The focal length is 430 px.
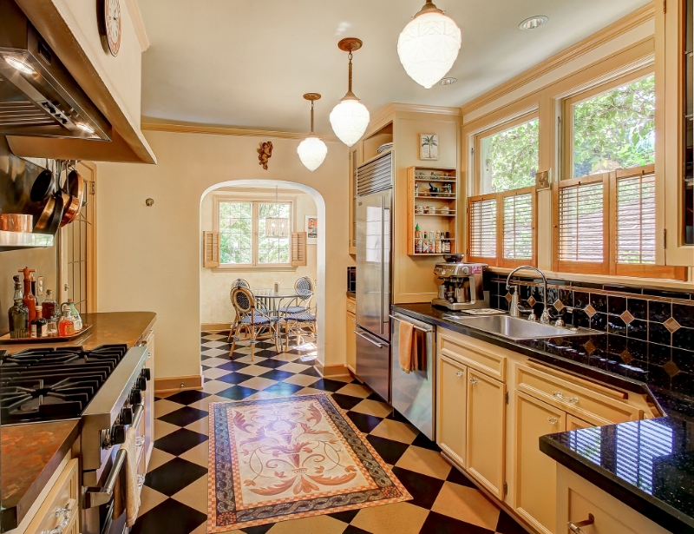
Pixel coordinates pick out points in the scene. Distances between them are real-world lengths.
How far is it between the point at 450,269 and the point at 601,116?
1.34 m

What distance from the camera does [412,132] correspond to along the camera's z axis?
11.9ft

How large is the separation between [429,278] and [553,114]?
1569mm

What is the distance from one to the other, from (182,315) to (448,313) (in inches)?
102

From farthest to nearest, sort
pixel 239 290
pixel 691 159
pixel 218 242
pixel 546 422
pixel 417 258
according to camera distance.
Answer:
pixel 218 242, pixel 239 290, pixel 417 258, pixel 546 422, pixel 691 159

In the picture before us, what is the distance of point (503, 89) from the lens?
3.19 meters

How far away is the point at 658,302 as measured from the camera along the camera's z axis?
2.12 m

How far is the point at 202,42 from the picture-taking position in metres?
2.55

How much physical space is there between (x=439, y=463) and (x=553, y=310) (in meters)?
1.23

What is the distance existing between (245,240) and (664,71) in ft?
20.5

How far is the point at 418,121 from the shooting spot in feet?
11.9

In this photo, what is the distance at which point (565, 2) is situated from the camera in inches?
83.8

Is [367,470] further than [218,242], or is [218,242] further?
[218,242]

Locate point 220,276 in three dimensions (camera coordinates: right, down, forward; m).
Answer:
(-2.04, 0.15, 7.00)

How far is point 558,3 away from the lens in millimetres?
2145

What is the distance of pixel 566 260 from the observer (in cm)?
272

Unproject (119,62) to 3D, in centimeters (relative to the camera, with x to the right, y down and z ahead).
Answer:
(-91, -82, 174)

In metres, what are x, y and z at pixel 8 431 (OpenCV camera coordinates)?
(-0.86, 0.42, 1.10)

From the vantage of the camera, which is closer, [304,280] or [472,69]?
[472,69]

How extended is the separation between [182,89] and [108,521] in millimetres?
2925

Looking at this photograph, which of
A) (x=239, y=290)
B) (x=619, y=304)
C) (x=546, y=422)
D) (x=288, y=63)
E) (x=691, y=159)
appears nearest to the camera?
(x=691, y=159)

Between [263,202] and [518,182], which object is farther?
[263,202]

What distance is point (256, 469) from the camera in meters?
2.68
